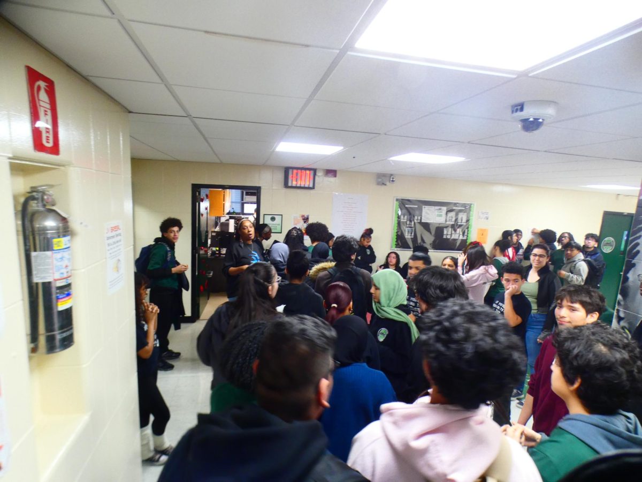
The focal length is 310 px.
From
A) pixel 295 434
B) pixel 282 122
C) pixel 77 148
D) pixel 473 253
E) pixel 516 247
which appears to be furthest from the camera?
pixel 516 247

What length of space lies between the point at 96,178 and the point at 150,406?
1.56 m

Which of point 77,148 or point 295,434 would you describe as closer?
point 295,434

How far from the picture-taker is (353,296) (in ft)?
8.41

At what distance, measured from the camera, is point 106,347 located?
4.92ft

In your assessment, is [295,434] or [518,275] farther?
[518,275]

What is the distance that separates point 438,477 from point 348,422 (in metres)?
0.61

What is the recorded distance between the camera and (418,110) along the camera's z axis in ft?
5.53

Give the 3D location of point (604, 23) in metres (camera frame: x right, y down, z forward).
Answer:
(0.76, -0.58, 0.84)

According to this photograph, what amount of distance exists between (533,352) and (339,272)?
183 centimetres

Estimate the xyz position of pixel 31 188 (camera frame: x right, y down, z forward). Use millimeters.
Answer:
(-1010, -182, 1098)

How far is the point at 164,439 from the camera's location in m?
2.28

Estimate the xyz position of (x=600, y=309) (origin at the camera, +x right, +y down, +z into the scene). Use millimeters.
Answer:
(1604, 392, 1810)

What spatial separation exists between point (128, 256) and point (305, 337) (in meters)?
1.43

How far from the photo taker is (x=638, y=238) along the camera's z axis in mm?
2611

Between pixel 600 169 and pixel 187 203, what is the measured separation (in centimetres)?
506

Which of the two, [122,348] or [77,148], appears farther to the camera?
[122,348]

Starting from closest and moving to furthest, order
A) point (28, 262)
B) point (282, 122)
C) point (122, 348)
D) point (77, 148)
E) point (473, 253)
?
point (28, 262), point (77, 148), point (122, 348), point (282, 122), point (473, 253)

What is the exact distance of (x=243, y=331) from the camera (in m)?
1.09

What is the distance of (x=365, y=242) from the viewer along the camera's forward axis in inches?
194

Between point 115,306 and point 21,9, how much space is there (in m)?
1.24

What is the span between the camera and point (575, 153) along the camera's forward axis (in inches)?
105

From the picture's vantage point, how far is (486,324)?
78cm
